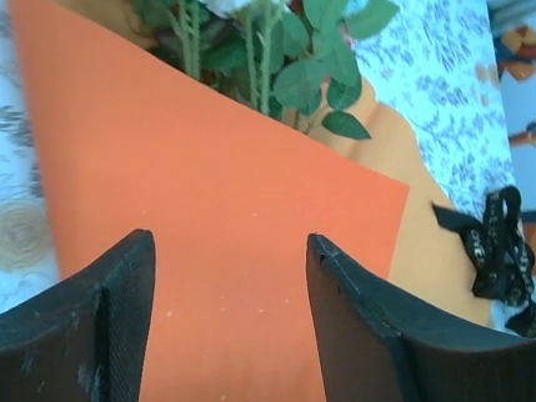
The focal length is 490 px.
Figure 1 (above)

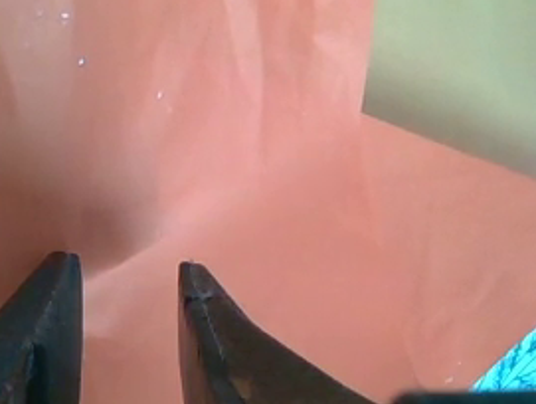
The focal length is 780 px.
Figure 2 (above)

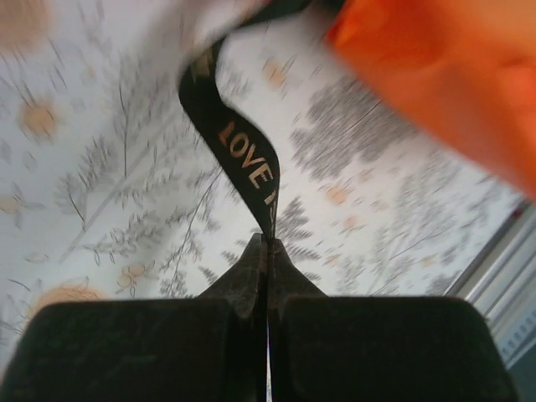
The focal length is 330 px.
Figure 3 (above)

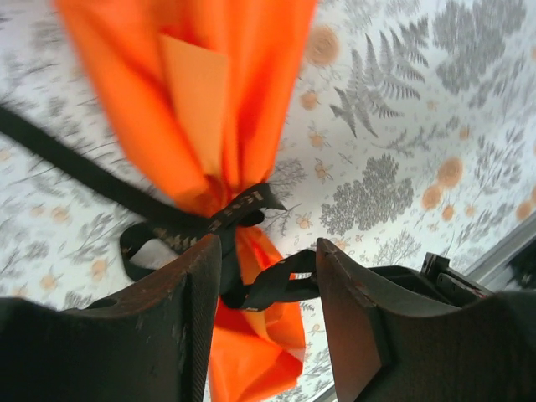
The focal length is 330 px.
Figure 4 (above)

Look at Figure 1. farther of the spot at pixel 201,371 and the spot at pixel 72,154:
spot at pixel 201,371
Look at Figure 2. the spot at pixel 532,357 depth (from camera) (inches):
12.8
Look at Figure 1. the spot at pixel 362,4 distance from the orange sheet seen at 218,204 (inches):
8.0
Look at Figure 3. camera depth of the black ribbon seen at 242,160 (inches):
6.0
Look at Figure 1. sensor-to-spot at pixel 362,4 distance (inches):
14.9
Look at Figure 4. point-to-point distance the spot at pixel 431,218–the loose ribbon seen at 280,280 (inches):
10.9
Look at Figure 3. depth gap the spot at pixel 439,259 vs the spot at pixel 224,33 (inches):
4.2
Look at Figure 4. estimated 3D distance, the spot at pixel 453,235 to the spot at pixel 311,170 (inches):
9.4
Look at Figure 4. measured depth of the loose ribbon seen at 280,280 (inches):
10.2
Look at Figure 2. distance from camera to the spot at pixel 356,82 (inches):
8.6
